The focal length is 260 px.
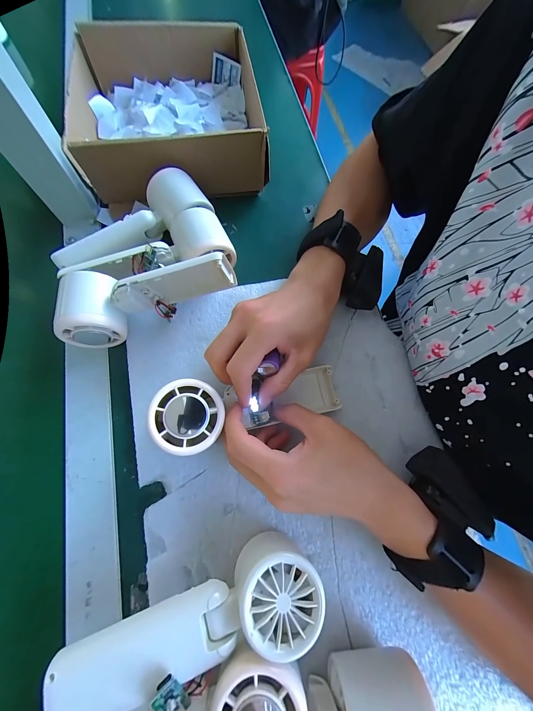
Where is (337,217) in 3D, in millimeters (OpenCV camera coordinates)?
(66, -128, 243)

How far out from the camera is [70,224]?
1.007 ft

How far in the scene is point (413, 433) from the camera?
255mm

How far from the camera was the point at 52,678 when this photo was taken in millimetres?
150

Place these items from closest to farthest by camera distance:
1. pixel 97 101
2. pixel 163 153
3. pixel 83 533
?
pixel 83 533, pixel 163 153, pixel 97 101

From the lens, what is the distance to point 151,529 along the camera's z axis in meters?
0.217

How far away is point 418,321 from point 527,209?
3.98 inches

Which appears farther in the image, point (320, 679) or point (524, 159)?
point (320, 679)

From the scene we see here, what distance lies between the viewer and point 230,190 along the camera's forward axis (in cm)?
33.4

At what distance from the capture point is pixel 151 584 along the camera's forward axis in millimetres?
209

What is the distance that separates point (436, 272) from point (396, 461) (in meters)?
0.170

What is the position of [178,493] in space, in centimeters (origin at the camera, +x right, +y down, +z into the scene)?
(-7.5, 11.8, 22.5)

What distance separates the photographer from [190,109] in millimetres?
332

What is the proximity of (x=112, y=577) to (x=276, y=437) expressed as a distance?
0.174 metres

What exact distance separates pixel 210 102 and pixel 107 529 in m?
0.512

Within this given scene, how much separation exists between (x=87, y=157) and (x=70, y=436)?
0.908 feet

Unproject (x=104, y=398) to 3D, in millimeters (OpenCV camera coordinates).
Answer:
(-160, 43, 259)

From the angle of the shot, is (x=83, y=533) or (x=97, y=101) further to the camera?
(x=97, y=101)

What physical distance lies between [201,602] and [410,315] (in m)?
0.285

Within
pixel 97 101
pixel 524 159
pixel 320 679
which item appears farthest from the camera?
pixel 97 101

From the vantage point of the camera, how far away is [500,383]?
205 mm

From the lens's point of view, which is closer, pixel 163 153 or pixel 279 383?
pixel 279 383

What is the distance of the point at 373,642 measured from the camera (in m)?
0.201
